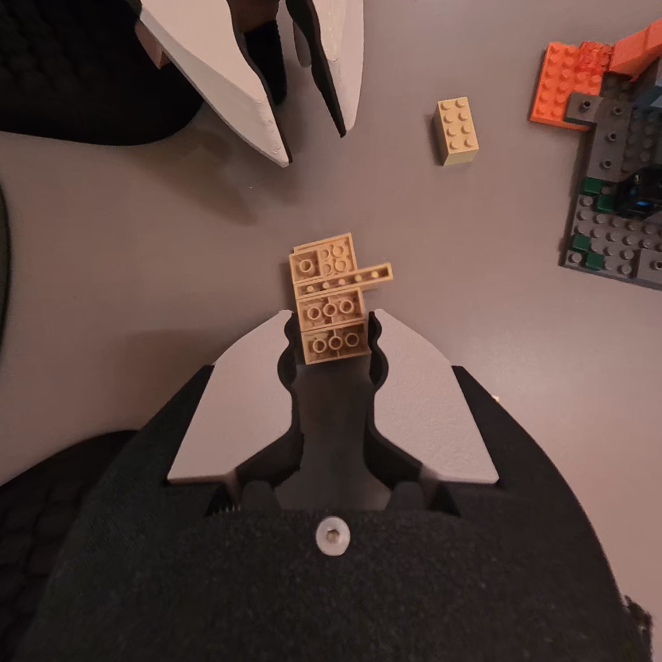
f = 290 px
Pixel (399, 133) is at a depth of 17.0 centimeters.
The camera sees pixel (583, 380) at a depth of 14.5 centimeters.
The vector from pixel (583, 380) to pixel (398, 661) has a length of 16.1 centimeters.
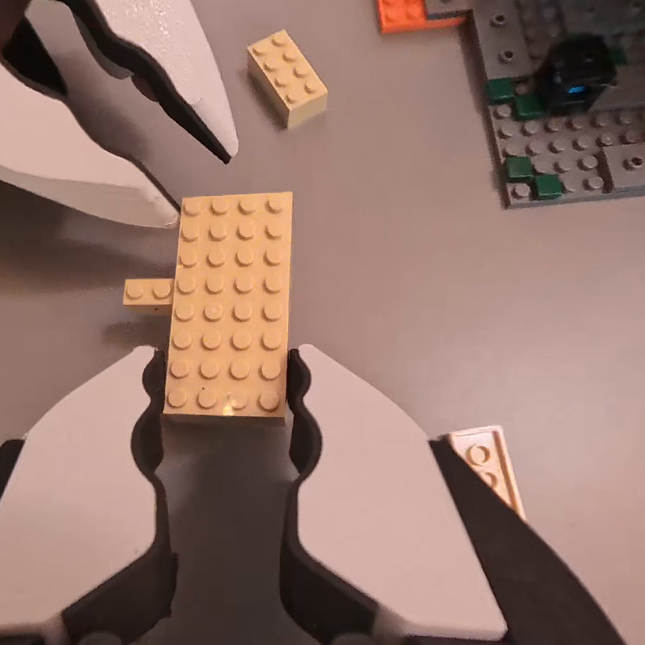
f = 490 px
Pixel (249, 316) is at a depth of 13.1 centimeters.
The camera sees pixel (67, 522) at a depth of 6.6 centimeters.
The vector from pixel (67, 522) to pixel (537, 609) has a length of 6.8 centimeters.
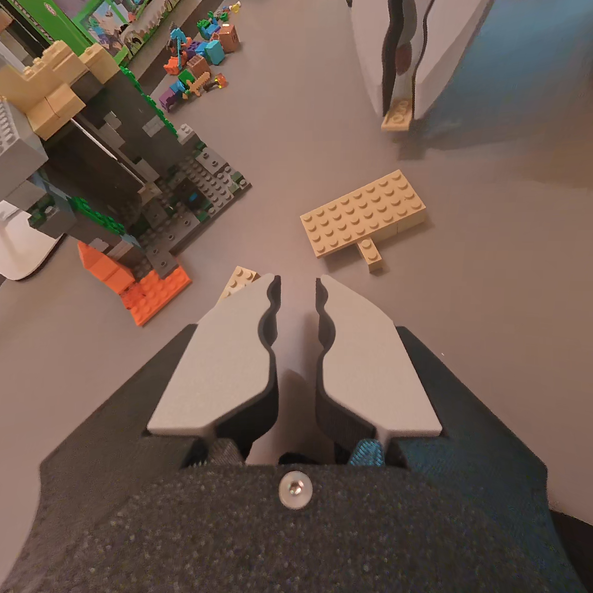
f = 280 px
Pixel (248, 510) is at a depth of 4.6 centimeters.
The camera sees pixel (552, 154) at a depth of 15.0 centimeters.
The vector from pixel (552, 154) to pixel (309, 297) has a length of 15.4 centimeters.
